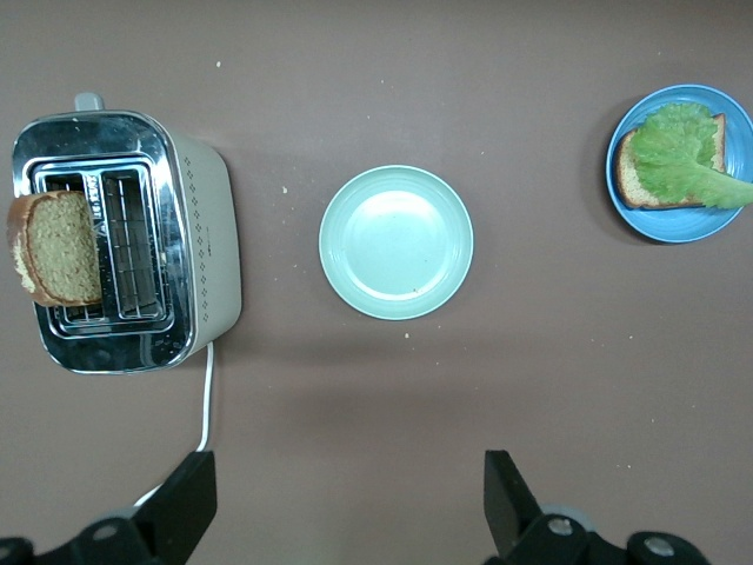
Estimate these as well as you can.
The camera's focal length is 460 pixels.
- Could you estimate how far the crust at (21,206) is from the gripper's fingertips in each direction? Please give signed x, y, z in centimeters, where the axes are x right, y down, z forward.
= (-29.1, -13.0, 21.6)
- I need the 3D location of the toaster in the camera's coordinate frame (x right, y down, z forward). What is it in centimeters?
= (-20.7, -9.4, 41.8)
